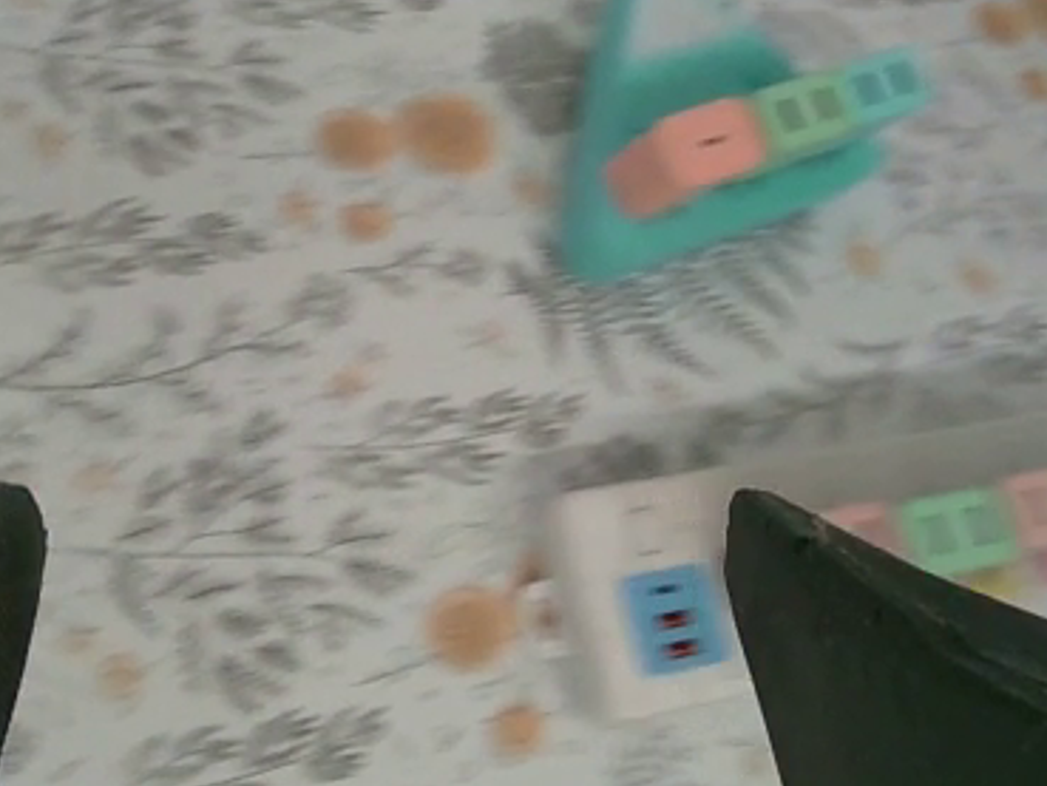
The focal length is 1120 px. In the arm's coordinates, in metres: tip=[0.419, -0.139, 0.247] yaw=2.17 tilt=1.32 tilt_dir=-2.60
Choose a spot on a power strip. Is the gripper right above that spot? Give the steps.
Power strip: at (602, 549)
Spot straight below the gripper: (231, 731)
Offset right in the image ≈ 0.122 m
Offset up in the image ≈ 0.061 m
Image right, in the arm's axes = (cos(yaw), sin(yaw)) = (cos(2.17), sin(2.17)) = (-0.564, 0.826)
Image up, in the arm's axes = (-sin(yaw), cos(yaw)) = (-0.826, -0.564)
Move = offset right · image right + offset up · image up = 0.122 · (-0.564, 0.826) + 0.061 · (-0.826, -0.564) = (-0.119, 0.066) m
New position = tip + move = (0.419, -0.139) + (-0.119, 0.066) = (0.300, -0.073) m
Distance to move = √((-0.119)² + 0.066²) = 0.136 m
Lined up (within 0.02 m)? 0.136 ≥ 0.02, so no
